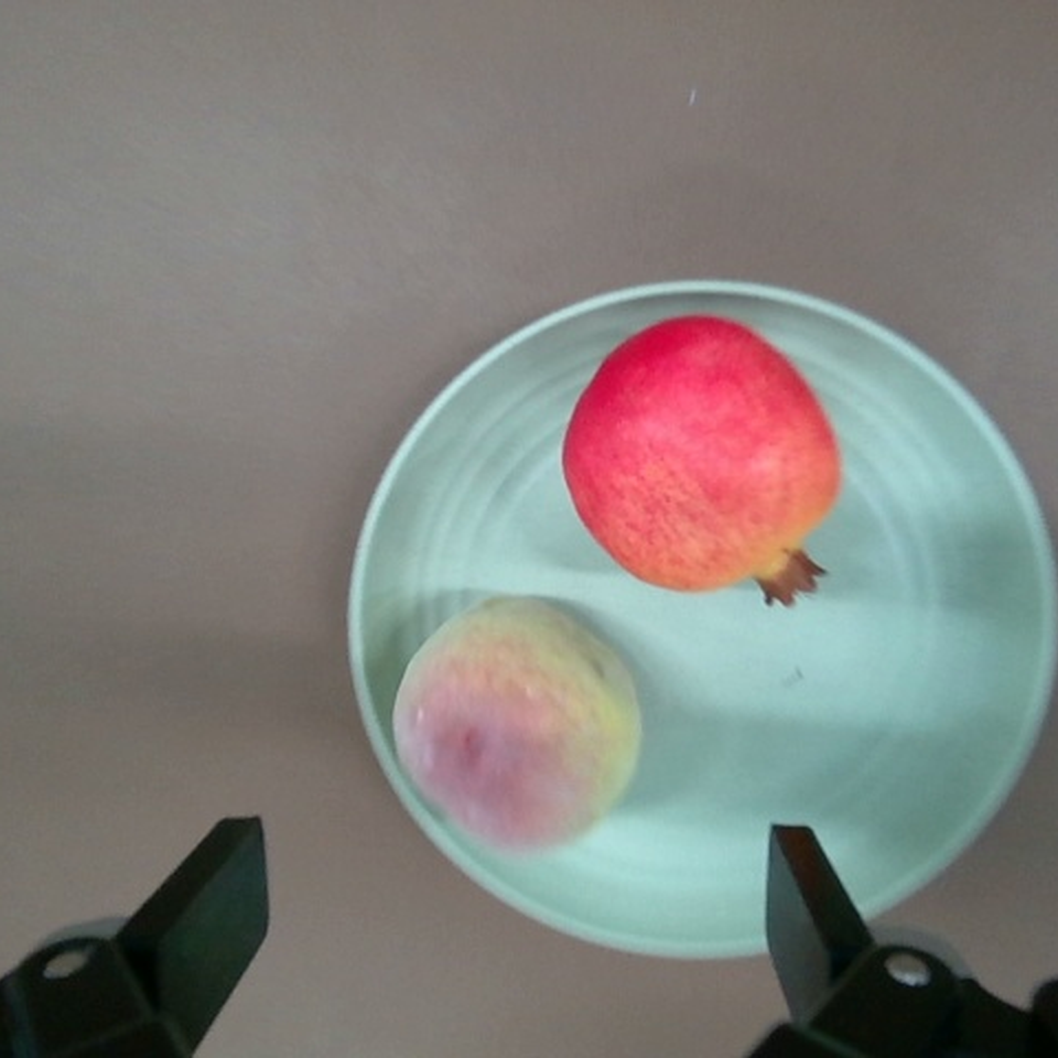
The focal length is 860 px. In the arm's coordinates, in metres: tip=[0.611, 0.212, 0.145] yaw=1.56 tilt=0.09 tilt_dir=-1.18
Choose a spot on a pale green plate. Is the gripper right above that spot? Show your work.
Pale green plate: pixel (931, 730)
Spot straight below the gripper: (562, 700)
Gap right in the image ≈ 0.121 m
Gap up in the image ≈ -0.028 m
Image right, in the arm's axes = (cos(yaw), sin(yaw)) = (cos(1.56), sin(1.56)) = (0.011, 1.000)
Image up, in the arm's axes = (-sin(yaw), cos(yaw)) = (-1.000, 0.011)
Move = gap right * image right + gap up * image up = 0.121 * (0.011, 1.000) + (-0.028) * (-1.000, 0.011) = (0.029, 0.121) m
Target = tip + move = (0.611, 0.212) + (0.029, 0.121) = (0.640, 0.333) m
Length of the move = sqrt(0.029^2 + 0.121^2) = 0.124 m
Lined up (within 0.02 m)? 0.124 >= 0.02, so no
